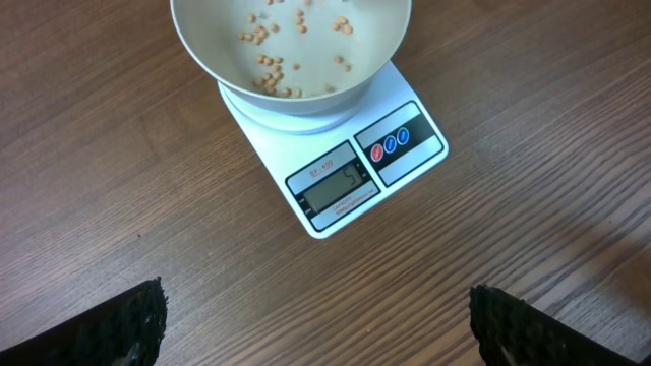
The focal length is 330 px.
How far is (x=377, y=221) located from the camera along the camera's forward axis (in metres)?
0.31

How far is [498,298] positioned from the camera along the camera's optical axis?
0.09 meters

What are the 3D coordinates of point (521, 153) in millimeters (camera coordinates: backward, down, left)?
(-325, -31, -193)

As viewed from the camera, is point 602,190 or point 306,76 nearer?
point 306,76

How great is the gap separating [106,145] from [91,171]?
0.088ft

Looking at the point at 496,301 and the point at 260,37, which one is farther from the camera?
the point at 260,37

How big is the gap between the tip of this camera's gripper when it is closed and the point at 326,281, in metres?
0.21

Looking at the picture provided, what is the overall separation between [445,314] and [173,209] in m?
0.26

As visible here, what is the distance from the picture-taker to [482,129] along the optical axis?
32.7 centimetres

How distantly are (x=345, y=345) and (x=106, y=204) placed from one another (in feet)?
0.81

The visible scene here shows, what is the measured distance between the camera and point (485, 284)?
0.988 ft

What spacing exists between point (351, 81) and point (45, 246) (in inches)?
11.96

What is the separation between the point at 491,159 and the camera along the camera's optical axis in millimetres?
322

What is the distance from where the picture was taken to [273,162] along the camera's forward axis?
287 millimetres

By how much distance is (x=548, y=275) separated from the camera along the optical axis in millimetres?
305

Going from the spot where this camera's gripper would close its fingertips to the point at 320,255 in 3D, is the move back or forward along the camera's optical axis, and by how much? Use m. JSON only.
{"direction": "forward", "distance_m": 0.203}

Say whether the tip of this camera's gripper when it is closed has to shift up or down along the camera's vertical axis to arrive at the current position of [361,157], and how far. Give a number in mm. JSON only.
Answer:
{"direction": "up", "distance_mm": 57}

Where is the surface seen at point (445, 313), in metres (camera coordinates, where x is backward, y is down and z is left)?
(-0.295, 0.117, -0.106)

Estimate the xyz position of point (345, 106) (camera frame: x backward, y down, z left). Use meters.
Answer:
(-0.282, -0.066, -0.016)

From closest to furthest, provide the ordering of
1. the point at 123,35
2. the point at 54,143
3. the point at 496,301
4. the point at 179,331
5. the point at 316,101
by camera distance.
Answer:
the point at 496,301, the point at 316,101, the point at 179,331, the point at 54,143, the point at 123,35

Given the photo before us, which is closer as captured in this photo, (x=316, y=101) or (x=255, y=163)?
(x=316, y=101)

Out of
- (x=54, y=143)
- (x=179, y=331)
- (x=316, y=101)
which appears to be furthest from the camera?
(x=54, y=143)

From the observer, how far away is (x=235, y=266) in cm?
29.3

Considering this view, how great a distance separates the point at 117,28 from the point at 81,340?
1.183 ft

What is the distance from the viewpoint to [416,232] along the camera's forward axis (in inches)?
12.05

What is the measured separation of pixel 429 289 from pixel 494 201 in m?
0.10

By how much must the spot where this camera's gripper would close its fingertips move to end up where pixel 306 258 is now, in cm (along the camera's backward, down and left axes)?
(-20.2, 3.4, 1.7)
